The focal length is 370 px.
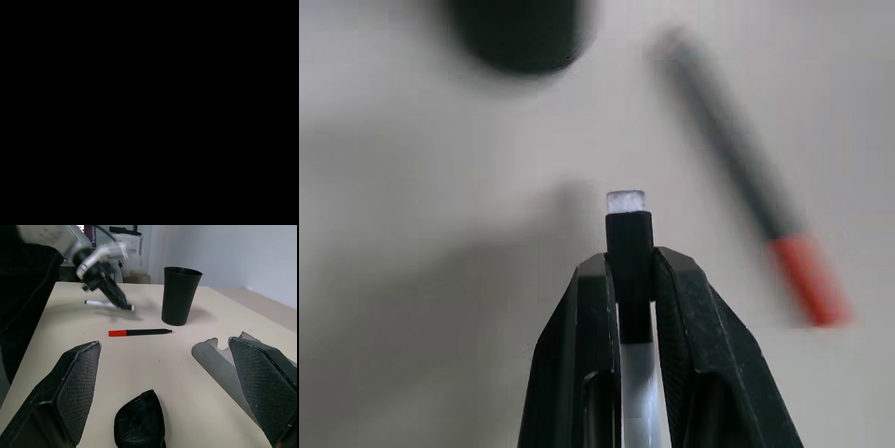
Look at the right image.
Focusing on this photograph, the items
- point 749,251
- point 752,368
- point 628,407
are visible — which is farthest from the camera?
point 749,251

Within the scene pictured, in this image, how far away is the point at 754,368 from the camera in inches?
2.42

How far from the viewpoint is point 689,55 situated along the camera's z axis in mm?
169

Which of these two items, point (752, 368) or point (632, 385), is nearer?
point (752, 368)

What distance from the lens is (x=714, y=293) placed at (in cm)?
7.4

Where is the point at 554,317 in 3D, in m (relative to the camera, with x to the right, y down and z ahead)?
(-0.009, 0.018, 0.072)

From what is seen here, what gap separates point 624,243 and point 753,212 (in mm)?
80

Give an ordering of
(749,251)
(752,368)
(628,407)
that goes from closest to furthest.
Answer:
(752,368), (628,407), (749,251)

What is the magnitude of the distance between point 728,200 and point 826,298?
0.052 meters

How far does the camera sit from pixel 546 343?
0.221 feet

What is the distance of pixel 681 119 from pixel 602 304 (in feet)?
0.369

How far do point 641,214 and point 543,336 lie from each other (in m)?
0.043

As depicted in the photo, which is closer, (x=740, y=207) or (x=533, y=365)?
(x=533, y=365)

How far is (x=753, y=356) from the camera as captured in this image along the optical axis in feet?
0.208

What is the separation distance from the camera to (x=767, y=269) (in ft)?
0.482

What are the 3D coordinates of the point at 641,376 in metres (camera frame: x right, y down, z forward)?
(0.010, 0.038, 0.093)

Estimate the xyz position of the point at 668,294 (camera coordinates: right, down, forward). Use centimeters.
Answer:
(1.4, 1.4, 7.6)

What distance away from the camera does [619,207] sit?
0.103 meters

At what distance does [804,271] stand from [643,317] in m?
0.083

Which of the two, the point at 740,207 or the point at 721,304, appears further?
the point at 740,207

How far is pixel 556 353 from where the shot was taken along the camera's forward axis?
0.065 meters

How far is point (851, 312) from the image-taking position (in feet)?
0.474

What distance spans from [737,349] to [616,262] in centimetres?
3.9
